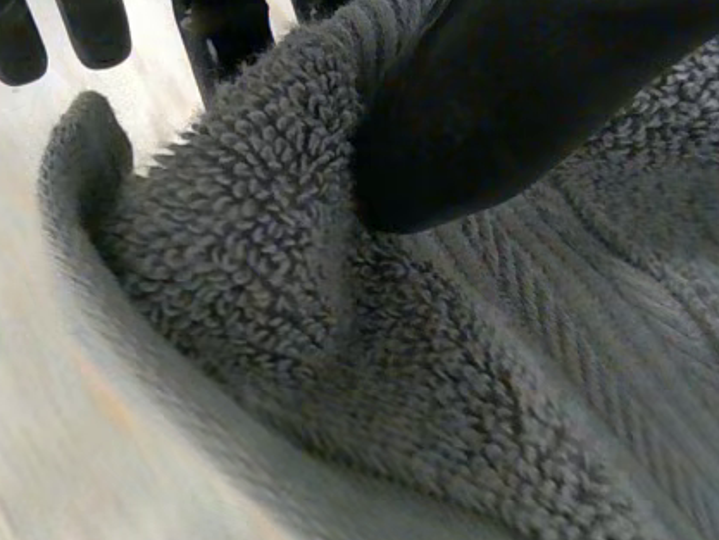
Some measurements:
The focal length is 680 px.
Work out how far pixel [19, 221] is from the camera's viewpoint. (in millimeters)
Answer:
516
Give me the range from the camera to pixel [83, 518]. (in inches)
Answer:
19.1
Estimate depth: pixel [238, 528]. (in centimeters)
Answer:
49.3
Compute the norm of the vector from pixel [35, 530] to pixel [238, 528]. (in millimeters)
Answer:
149
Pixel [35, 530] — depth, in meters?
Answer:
0.478
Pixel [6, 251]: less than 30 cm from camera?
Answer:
No
